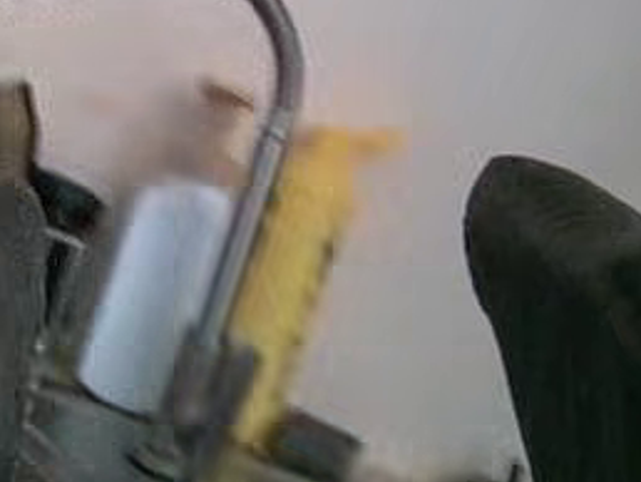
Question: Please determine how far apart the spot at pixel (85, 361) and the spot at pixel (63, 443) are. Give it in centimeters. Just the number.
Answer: 6.8

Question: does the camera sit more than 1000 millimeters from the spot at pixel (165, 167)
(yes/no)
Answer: no

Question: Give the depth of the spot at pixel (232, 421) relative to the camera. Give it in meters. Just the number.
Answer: 0.485

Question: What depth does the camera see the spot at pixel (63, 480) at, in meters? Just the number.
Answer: 0.459

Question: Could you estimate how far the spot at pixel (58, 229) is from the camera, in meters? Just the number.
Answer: 0.552

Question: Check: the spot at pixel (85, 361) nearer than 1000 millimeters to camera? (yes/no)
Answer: yes

